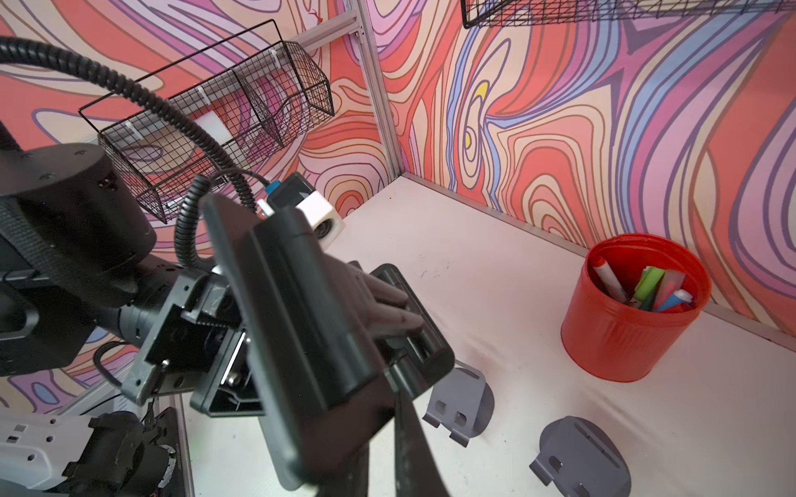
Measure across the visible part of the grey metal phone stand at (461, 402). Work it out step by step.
Real size ≈ 8.2 cm
Endpoints: (445, 427), (482, 373)
Size in pixels = sqrt((482 - 445)^2 + (427 - 373)^2) = 65 px
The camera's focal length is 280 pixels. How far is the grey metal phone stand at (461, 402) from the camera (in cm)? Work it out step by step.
Depth = focal length * real size / size in pixels = 280 * 8.2 / 65 = 35.3 cm
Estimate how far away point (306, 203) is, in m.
0.20
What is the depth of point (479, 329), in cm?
46.8
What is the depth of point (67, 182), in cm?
14.4
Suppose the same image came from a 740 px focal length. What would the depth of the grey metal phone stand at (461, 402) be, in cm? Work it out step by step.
Depth = focal length * real size / size in pixels = 740 * 8.2 / 65 = 93.4 cm
